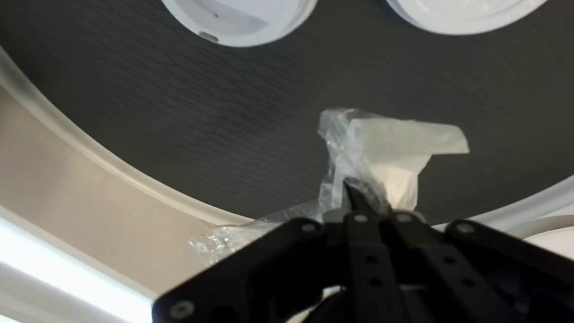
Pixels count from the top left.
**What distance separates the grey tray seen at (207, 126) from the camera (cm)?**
29.2

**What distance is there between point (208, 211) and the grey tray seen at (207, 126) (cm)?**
11.3

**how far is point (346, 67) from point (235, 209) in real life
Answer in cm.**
19.5

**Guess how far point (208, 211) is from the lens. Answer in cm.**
37.2

